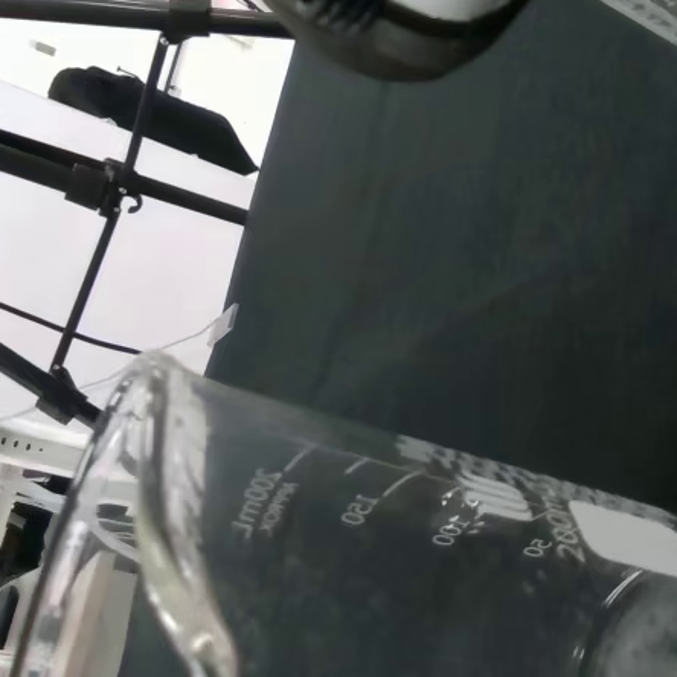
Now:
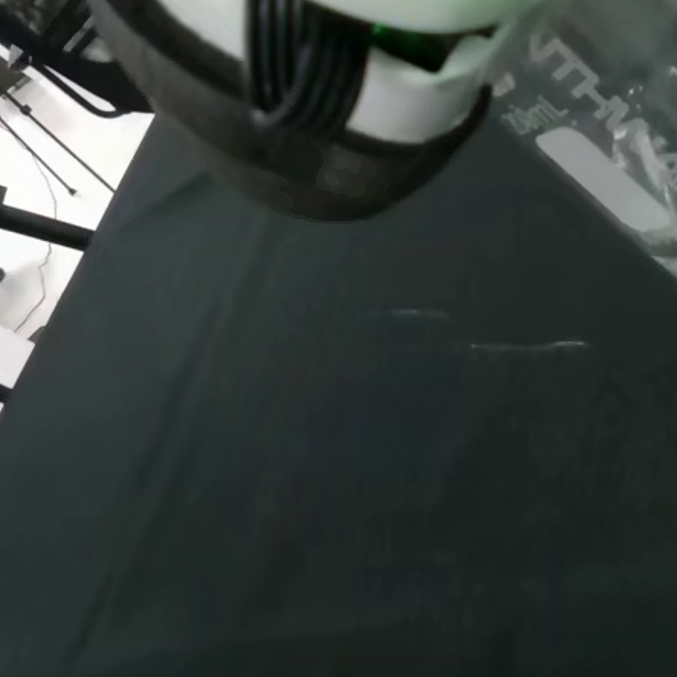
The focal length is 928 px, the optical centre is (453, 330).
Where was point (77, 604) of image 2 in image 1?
[317, 345]
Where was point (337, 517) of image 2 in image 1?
[543, 149]
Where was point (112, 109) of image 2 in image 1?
out of view
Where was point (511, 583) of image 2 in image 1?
out of view
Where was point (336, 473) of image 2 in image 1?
[537, 104]
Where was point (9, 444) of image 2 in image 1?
[257, 232]
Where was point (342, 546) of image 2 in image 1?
[551, 177]
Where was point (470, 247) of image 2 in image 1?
out of view
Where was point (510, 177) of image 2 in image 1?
out of view
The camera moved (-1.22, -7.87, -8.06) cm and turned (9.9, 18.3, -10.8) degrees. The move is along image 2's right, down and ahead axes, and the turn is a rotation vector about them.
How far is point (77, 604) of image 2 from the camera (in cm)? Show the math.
Match in image 1: (317, 345)
Lens distortion: small
With the camera's turn undone = (317, 345) rotated by (-9.9, -18.3, 10.8) degrees = (-33, 459)
Shift in y = 459 − 604 = -145 px
Pixels from centre = 459 − 330 = 129 px
Depth = (focal length × move down − pixels from centre × move ahead) / shift = (928 × (-7.87) − 129 × (-8.06)) / (-145) = (-7303.36 − (-1039.74)) / (-145) = -6263.62 / (-145) = 43.2 cm
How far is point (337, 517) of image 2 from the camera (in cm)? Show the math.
Match in image 1: (543, 149)
Lens distortion: small
With the camera's turn undone = (543, 149) rotated by (-9.9, -18.3, 10.8) degrees = (262, 302)
Shift in y = 302 − 517 = -215 px
Pixels from centre = 302 − 330 = -28 px
Depth = (focal length × move down − pixels from centre × move ahead) / shift = (928 × (-7.87) − (-28) × (-8.06)) / (-215) = (-7303.36 − 225.68) / (-215) = -7529.04 / (-215) = 35.0 cm
